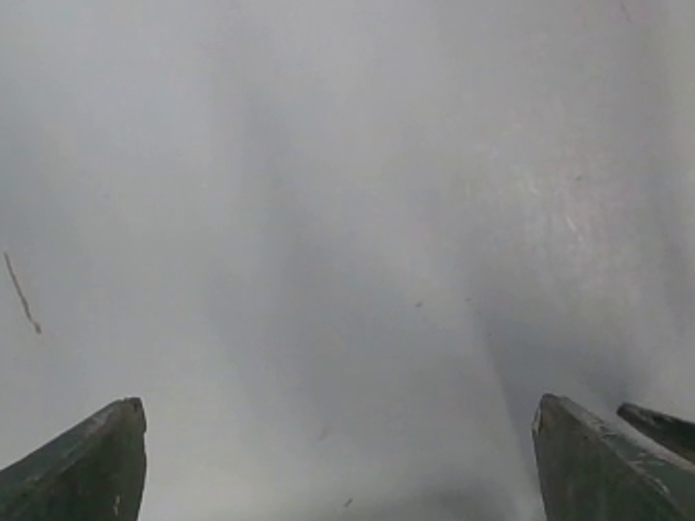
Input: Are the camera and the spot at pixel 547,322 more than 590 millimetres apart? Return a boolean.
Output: false
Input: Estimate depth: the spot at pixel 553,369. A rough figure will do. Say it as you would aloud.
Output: two hundred seventy-four millimetres
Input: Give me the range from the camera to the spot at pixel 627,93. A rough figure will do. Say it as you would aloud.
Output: two hundred sixty-five millimetres
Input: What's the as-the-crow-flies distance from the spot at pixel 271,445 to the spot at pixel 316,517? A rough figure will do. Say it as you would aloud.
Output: thirty-one millimetres
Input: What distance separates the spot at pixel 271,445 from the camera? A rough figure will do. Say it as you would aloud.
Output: two hundred sixty-two millimetres
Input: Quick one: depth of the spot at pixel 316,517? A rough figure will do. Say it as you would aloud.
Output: two hundred sixty-eight millimetres
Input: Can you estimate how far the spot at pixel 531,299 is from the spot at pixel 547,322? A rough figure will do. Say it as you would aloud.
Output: ten millimetres
